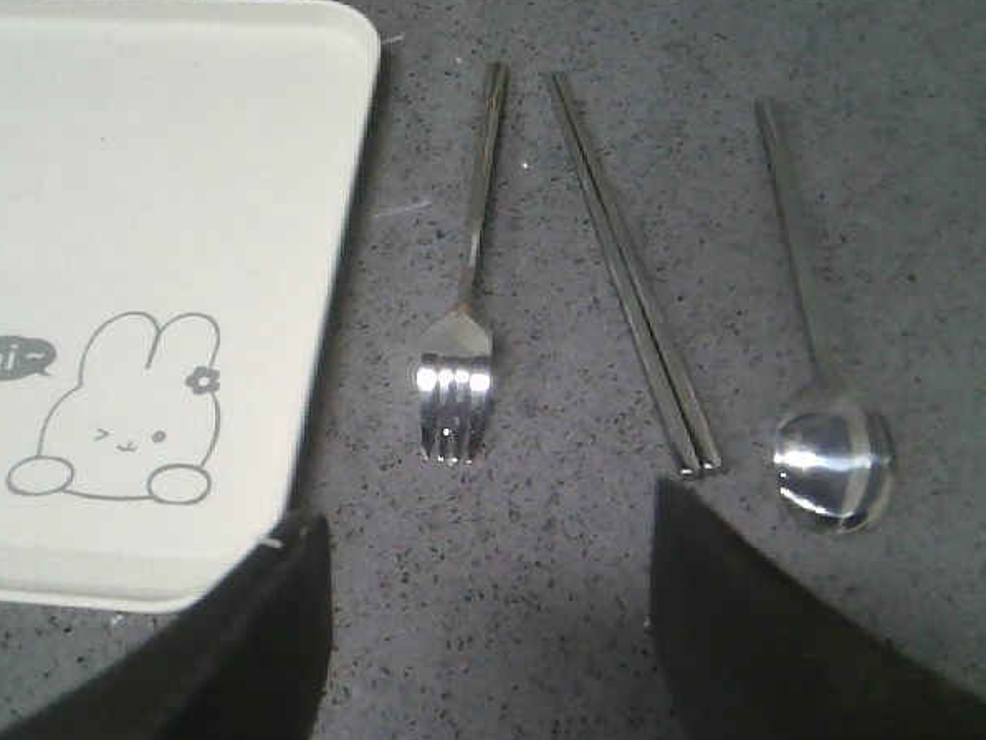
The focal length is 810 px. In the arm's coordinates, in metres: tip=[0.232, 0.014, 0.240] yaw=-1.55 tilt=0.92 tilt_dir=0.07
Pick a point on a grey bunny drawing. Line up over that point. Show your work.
Grey bunny drawing: at (129, 436)
Going straight down, the gripper lands at: (532, 707)
Offset right in the picture ≈ -0.130 m
Offset up in the picture ≈ 0.085 m
Picture right, in the arm's axes = (cos(yaw), sin(yaw)) = (cos(-1.55), sin(-1.55)) = (0.021, -1.000)
Picture up, in the arm's axes = (-sin(yaw), cos(yaw)) = (1.000, 0.021)
Move = offset right × picture right + offset up × picture up = -0.130 × (0.021, -1.000) + 0.085 × (1.000, 0.021) = (0.082, 0.132) m
Target = tip + move = (0.232, 0.014) + (0.082, 0.132) = (0.314, 0.146) m
Length of the move = √(0.082² + 0.132²) = 0.155 m
Lined up already (within 0.02 m)? 0.155 ≥ 0.02, so no
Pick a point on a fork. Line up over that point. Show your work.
Fork: at (454, 378)
Going straight down, the gripper lands at: (532, 707)
Offset right in the picture ≈ -0.022 m
Offset up in the picture ≈ 0.102 m
Picture right, in the arm's axes = (cos(yaw), sin(yaw)) = (cos(-1.55), sin(-1.55)) = (0.021, -1.000)
Picture up, in the arm's axes = (-sin(yaw), cos(yaw)) = (1.000, 0.021)
Move = offset right × picture right + offset up × picture up = -0.022 × (0.021, -1.000) + 0.102 × (1.000, 0.021) = (0.102, 0.024) m
Target = tip + move = (0.232, 0.014) + (0.102, 0.024) = (0.334, 0.038) m
Length of the move = √(0.102² + 0.024²) = 0.105 m
Lined up already (within 0.02 m)? 0.105 ≥ 0.02, so no
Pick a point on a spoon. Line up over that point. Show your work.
Spoon: at (832, 437)
Going straight down, the gripper lands at: (532, 707)
Offset right in the picture ≈ 0.100 m
Offset up in the picture ≈ 0.077 m
Picture right, in the arm's axes = (cos(yaw), sin(yaw)) = (cos(-1.55), sin(-1.55)) = (0.021, -1.000)
Picture up, in the arm's axes = (-sin(yaw), cos(yaw)) = (1.000, 0.021)
Move = offset right × picture right + offset up × picture up = 0.100 × (0.021, -1.000) + 0.077 × (1.000, 0.021) = (0.079, -0.098) m
Target = tip + move = (0.232, 0.014) + (0.079, -0.098) = (0.311, -0.084) m
Length of the move = √(0.079² + (-0.098)²) = 0.126 m
Lined up already (within 0.02 m)? 0.126 ≥ 0.02, so no
